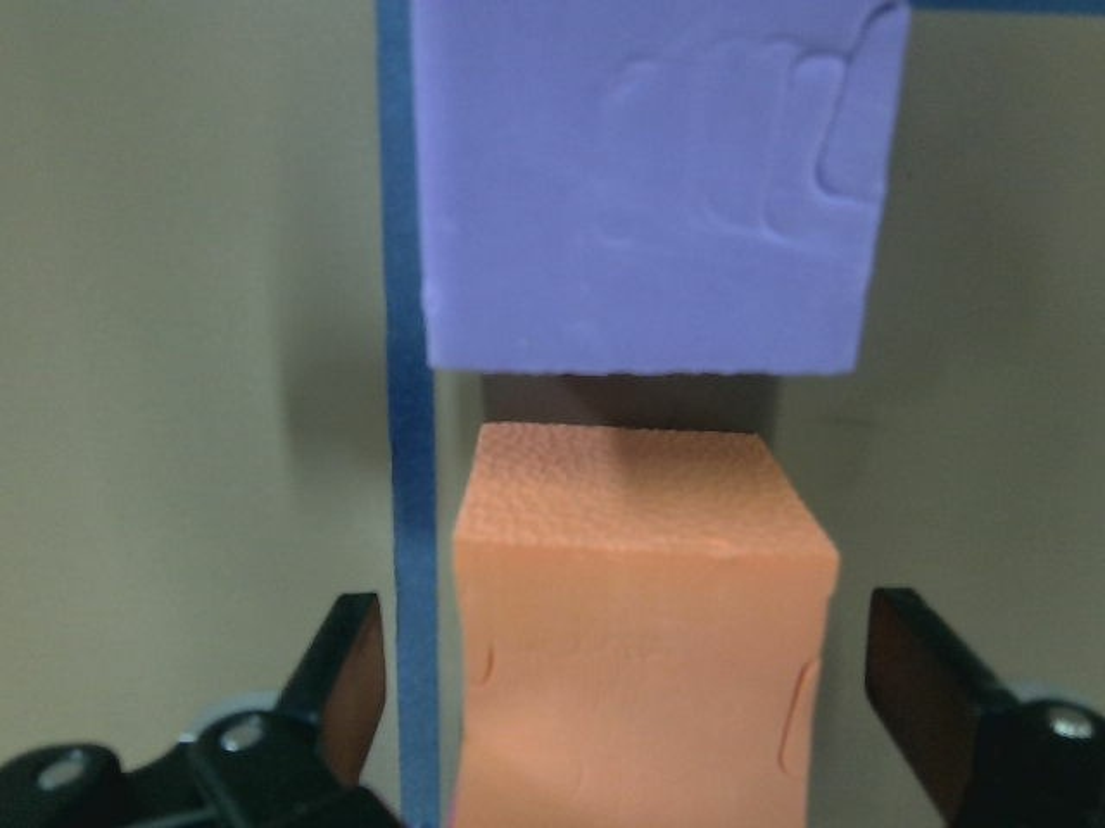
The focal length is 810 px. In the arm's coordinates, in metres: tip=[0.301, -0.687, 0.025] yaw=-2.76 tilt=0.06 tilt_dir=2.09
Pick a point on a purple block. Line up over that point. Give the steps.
Purple block: pixel (653, 173)
Going straight down, the gripper lands at: (625, 607)
Offset right in the picture: about 0.001 m
Offset up in the picture: about 0.081 m
Picture right, in the arm's axes = (cos(yaw), sin(yaw)) = (cos(-2.76), sin(-2.76)) = (-0.928, -0.372)
Picture up, in the arm's axes = (-sin(yaw), cos(yaw)) = (0.372, -0.928)
Move = offset right * picture right + offset up * picture up = 0.001 * (-0.928, -0.372) + 0.081 * (0.372, -0.928) = (0.029, -0.076) m
Goal = tip + move = (0.301, -0.687) + (0.029, -0.076) = (0.330, -0.763) m
Length of the move = sqrt(0.029^2 + (-0.076)^2) = 0.081 m
Lined up before the move (within 0.02 m)? 0.081 >= 0.02, so no
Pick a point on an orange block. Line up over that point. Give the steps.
Orange block: pixel (646, 573)
Going straight down, the gripper lands at: (625, 607)
Offset right in the picture: about 0.002 m
Offset up in the picture: about 0.023 m
Picture right, in the arm's axes = (cos(yaw), sin(yaw)) = (cos(-2.76), sin(-2.76)) = (-0.928, -0.372)
Picture up, in the arm's axes = (-sin(yaw), cos(yaw)) = (0.372, -0.928)
Move = offset right * picture right + offset up * picture up = 0.002 * (-0.928, -0.372) + 0.023 * (0.372, -0.928) = (0.007, -0.022) m
Goal = tip + move = (0.301, -0.687) + (0.007, -0.022) = (0.308, -0.709) m
Length of the move = sqrt(0.007^2 + (-0.022)^2) = 0.023 m
Lined up before the move (within 0.02 m)? 0.023 >= 0.02, so no
